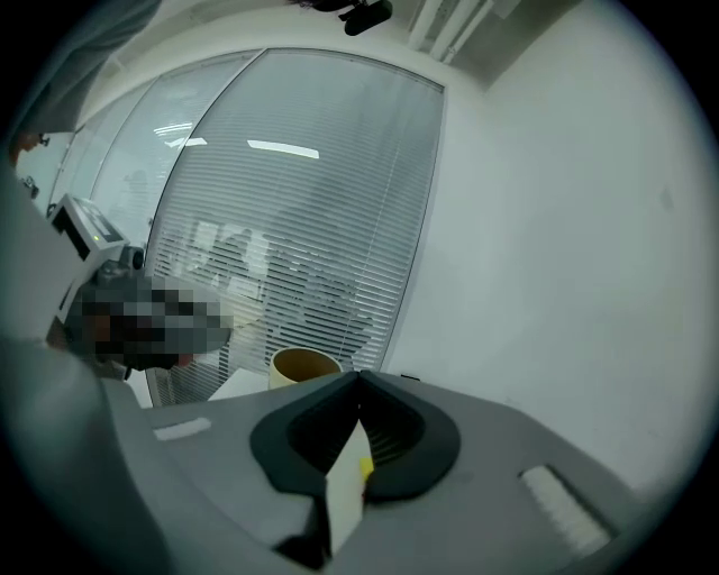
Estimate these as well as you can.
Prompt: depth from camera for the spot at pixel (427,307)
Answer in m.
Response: 0.604 meters.

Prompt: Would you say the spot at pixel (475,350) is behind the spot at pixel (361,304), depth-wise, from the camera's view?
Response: No.

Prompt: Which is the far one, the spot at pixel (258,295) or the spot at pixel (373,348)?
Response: The spot at pixel (373,348).

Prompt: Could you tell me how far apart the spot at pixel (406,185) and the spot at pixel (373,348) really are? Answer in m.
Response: 0.696 meters.

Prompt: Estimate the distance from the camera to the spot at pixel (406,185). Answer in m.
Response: 0.644 meters.

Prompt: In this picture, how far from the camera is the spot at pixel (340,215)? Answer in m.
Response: 0.595 meters.

